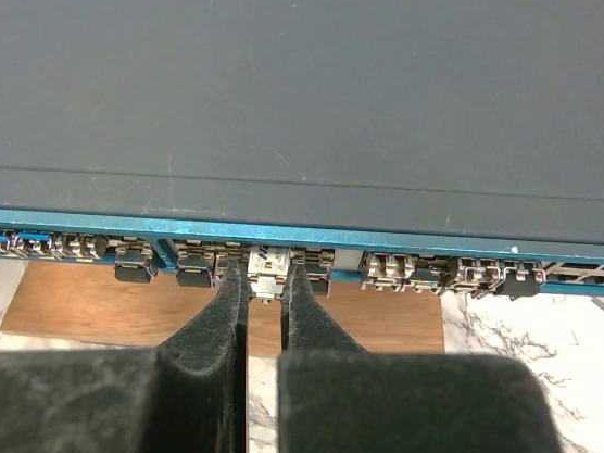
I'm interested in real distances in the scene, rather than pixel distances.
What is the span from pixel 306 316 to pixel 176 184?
74 mm

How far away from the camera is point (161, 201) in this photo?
5.62 inches

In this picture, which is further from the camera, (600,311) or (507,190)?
(600,311)

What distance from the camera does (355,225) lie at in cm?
13.8

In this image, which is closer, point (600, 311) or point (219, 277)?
point (219, 277)

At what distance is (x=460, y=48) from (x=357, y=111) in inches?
2.13

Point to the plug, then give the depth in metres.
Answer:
[267,267], 0.140 metres

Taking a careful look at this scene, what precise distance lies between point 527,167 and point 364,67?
7.1 centimetres

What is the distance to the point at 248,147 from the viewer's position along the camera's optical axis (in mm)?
151

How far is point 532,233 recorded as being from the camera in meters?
0.137

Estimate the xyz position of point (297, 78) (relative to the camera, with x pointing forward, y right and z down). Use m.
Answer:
(0.165, -0.002, -0.058)

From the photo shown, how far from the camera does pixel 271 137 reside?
0.153 meters

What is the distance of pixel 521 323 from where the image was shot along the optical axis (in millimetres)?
430

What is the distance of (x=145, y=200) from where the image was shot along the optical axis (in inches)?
5.63

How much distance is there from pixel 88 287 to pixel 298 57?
374 mm

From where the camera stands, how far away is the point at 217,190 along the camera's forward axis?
0.473 feet

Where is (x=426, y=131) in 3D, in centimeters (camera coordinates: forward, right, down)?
(15.4, 4.5, -3.4)

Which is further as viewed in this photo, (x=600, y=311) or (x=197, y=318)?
(x=600, y=311)
